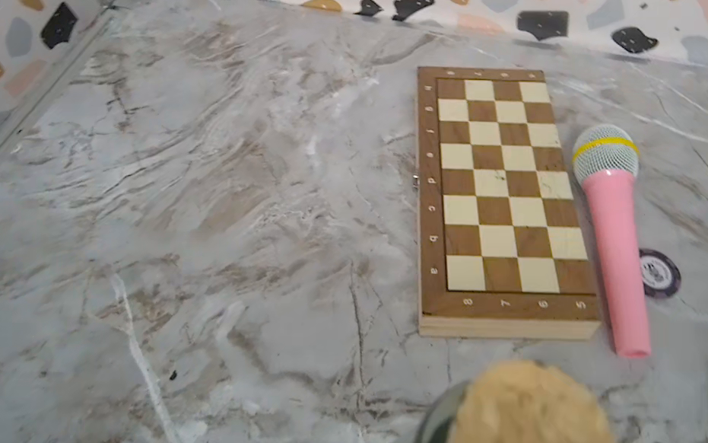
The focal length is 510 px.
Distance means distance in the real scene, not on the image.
- What distance is there between pixel (259, 241) and pixel (266, 81)?
- 180 mm.
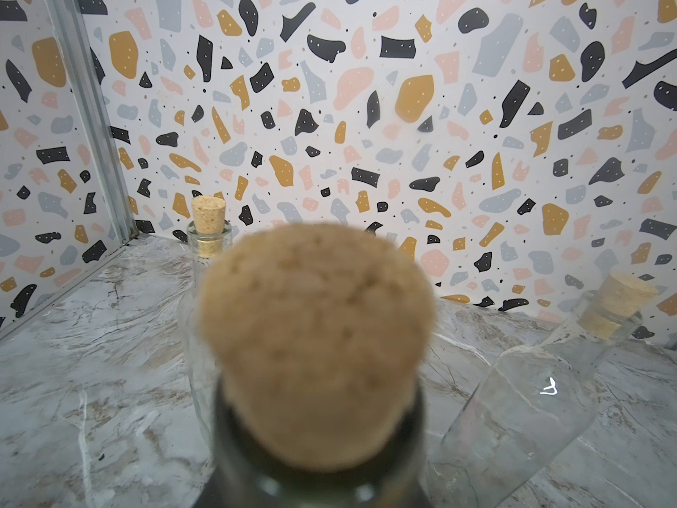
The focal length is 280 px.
- What distance is there between pixel (6, 468) and pixel (647, 34)?
- 887 mm.
